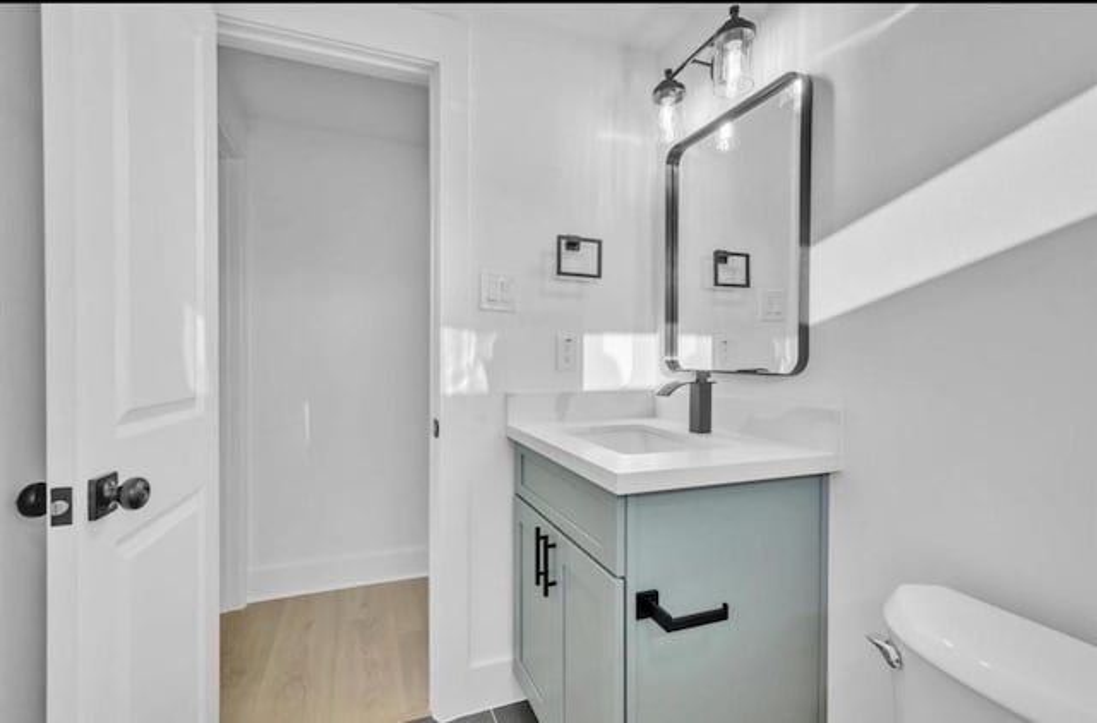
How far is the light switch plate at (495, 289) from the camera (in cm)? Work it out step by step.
Endpoints: (497, 272), (497, 311)
True span ≈ 10.8 cm
Span in pixels = 311 − 272 = 39 px
Focal length ≈ 510 px
Depth = focal length × true span / span in pixels = 510 × 10.8 / 39 = 141.2 cm
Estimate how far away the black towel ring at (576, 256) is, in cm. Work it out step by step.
Endpoints: (555, 256), (602, 256)
True span ≈ 13.9 cm
Span in pixels = 602 − 555 = 47 px
Depth = focal length × true span / span in pixels = 510 × 13.9 / 47 = 150.8 cm
